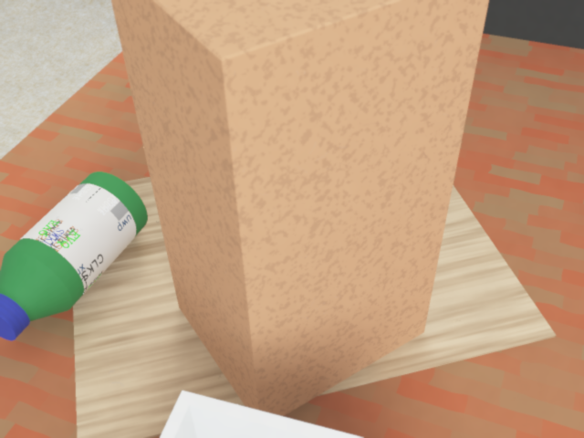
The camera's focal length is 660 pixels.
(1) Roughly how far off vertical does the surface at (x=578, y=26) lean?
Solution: Around 0 degrees
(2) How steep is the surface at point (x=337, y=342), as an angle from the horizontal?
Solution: Around 90 degrees
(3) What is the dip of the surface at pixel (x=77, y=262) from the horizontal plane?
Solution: Around 60 degrees
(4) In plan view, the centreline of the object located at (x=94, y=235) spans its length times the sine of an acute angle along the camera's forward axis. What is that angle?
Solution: Around 65 degrees
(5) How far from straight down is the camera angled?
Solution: Around 46 degrees
